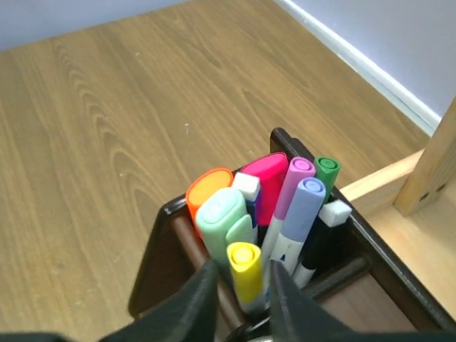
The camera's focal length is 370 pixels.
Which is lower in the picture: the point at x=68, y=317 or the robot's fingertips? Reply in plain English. The point at x=68, y=317 is lower in the picture.
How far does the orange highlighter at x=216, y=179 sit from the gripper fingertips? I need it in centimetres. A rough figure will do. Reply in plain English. Measured at the fingertips, my distance to the orange highlighter at x=216, y=179 is 5 cm.
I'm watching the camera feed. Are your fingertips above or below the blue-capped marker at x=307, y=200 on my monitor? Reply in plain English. The fingertips appear below the blue-capped marker at x=307, y=200 in the photo.
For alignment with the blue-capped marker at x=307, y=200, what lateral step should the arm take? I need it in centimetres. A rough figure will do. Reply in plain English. The off-center distance of the blue-capped marker at x=307, y=200 from the gripper centerline is 3 cm to the right.
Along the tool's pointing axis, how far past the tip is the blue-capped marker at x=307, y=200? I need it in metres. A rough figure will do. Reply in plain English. The forward offset of the blue-capped marker at x=307, y=200 from the gripper's fingertips along the gripper's axis is 0.03 m.
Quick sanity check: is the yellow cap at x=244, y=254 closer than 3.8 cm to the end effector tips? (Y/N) Y
